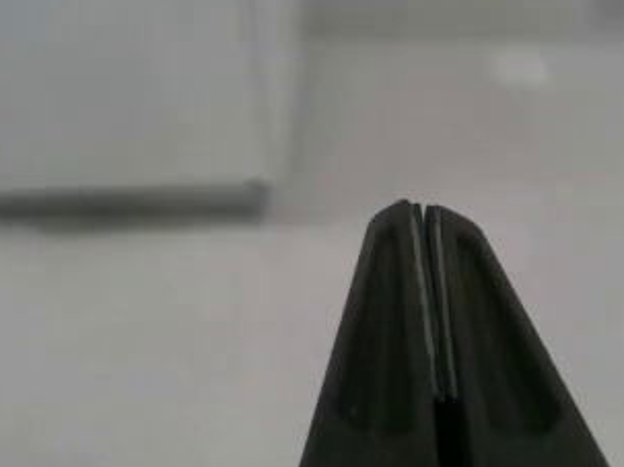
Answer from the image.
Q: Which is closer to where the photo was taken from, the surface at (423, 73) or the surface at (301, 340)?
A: the surface at (301, 340)
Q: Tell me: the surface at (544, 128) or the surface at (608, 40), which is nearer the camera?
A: The surface at (544, 128) is the nearer one.
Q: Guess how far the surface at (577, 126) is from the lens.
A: 115.4 centimeters.
